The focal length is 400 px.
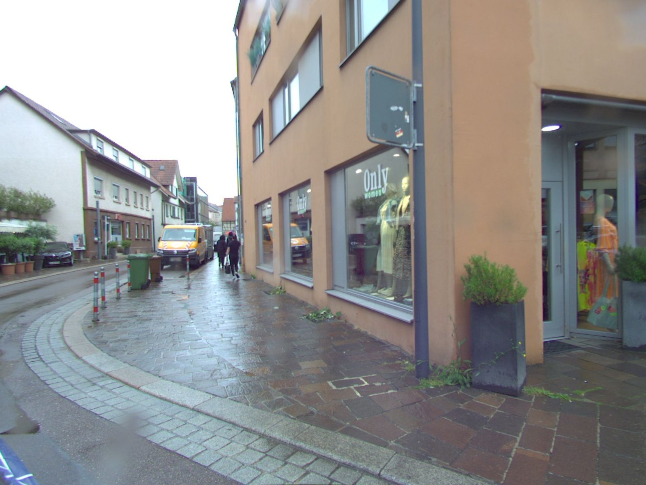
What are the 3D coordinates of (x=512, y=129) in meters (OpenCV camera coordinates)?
(1.98, -1.15, 4.27)

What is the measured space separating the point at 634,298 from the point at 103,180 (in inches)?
1263

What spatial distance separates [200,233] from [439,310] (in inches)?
597

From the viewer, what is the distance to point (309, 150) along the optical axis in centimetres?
844

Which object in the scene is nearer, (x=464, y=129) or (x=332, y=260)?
(x=464, y=129)

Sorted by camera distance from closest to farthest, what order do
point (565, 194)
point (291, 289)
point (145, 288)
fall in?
point (565, 194) < point (291, 289) < point (145, 288)

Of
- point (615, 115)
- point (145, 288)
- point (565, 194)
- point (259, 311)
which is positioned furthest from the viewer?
point (259, 311)

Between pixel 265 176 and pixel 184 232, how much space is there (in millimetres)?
10155

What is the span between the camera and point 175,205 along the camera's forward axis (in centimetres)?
5318

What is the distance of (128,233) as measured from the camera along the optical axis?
34.7 metres

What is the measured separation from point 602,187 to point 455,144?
102 inches

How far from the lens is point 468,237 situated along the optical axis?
4061 mm

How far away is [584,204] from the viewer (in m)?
5.40

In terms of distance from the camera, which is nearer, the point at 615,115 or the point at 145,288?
the point at 615,115

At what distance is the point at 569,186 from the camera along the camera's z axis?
214 inches

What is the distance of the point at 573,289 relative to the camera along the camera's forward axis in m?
5.42

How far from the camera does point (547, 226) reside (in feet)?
14.5

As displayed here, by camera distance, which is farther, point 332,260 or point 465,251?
point 332,260

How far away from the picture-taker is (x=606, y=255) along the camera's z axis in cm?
547

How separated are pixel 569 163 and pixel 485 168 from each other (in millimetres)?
2073

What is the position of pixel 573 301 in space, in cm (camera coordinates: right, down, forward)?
(330, 76, 542)

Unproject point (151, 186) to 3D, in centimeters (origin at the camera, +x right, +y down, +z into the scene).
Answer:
(-1709, -541, 3955)

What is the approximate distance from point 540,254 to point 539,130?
128cm
